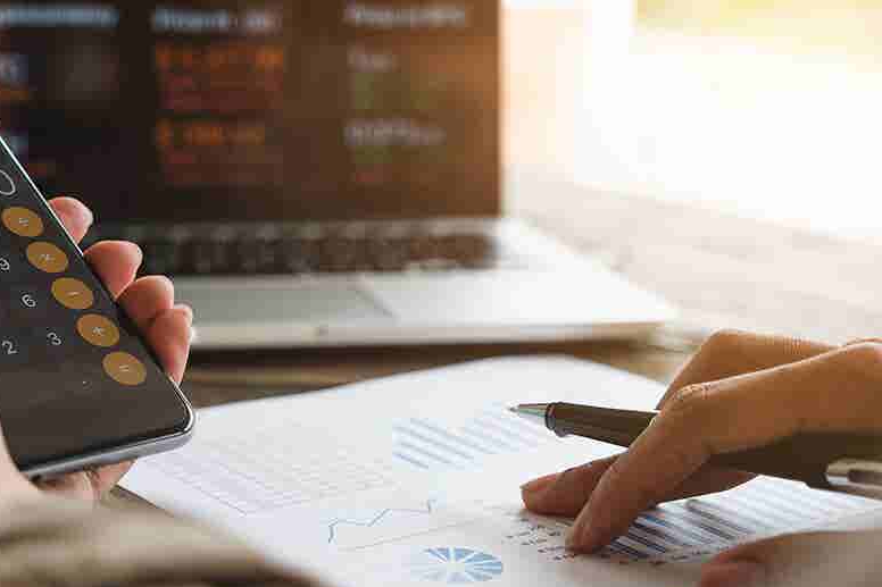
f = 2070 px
farther from camera (the laptop trackpad at (x=276, y=303) vs the spot at (x=609, y=421)):
The laptop trackpad at (x=276, y=303)
distance camera to the laptop keyboard at (x=311, y=251):
0.908m
the spot at (x=596, y=419) observed depth:
0.608m
spatial distance the laptop keyboard at (x=311, y=251) to the spot at (x=596, y=419):
0.316m
sensor-to-spot at (x=430, y=542) distance:
0.585m
the spot at (x=582, y=345) distance from viewpoint:
0.824m
